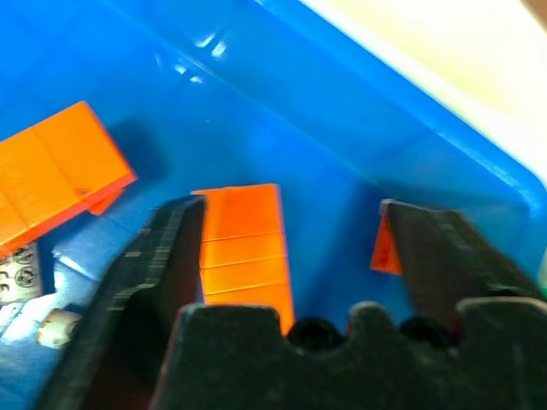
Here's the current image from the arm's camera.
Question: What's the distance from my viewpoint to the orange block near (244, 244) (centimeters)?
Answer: 12.3 centimeters.

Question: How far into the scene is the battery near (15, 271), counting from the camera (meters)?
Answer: 0.120 meters.

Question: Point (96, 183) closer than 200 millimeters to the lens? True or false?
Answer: True.

